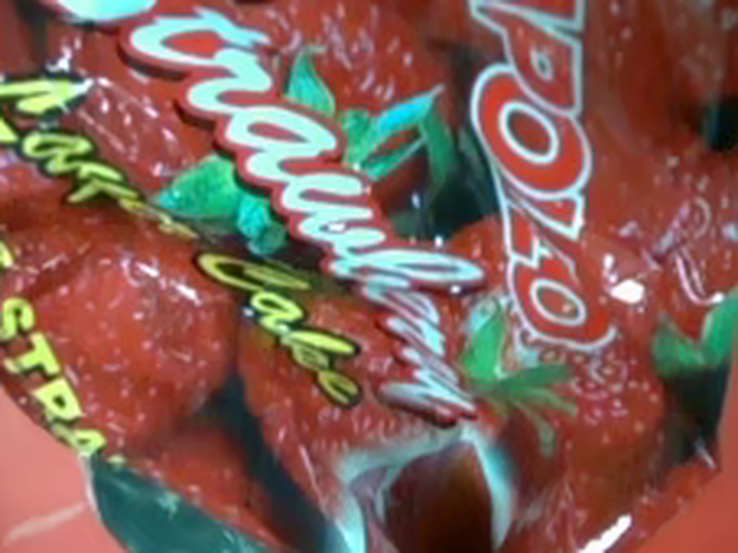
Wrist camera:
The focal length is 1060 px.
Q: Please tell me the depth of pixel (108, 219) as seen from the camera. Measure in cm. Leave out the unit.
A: 8.0
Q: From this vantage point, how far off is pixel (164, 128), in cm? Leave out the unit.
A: 7.6
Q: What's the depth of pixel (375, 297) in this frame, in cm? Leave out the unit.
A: 8.0
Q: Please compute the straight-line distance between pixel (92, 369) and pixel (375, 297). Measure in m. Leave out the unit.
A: 0.022
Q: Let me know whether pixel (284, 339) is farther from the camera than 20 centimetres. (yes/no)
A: no
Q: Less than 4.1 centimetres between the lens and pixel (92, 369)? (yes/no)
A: no
